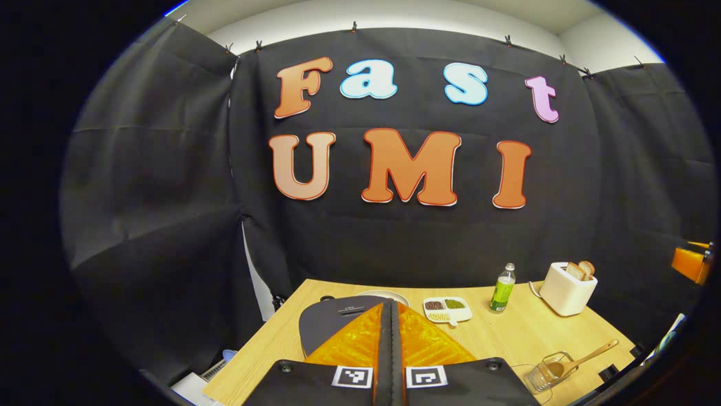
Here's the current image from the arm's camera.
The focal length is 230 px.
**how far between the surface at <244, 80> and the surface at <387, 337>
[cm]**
133.6 centimetres

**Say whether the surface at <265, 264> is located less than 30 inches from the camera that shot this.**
no

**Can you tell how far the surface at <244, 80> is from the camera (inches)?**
35.6 inches

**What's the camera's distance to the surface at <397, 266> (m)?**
0.826 metres

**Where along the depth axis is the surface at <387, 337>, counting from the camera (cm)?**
9.8 centimetres

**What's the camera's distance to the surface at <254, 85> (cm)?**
91.8 centimetres

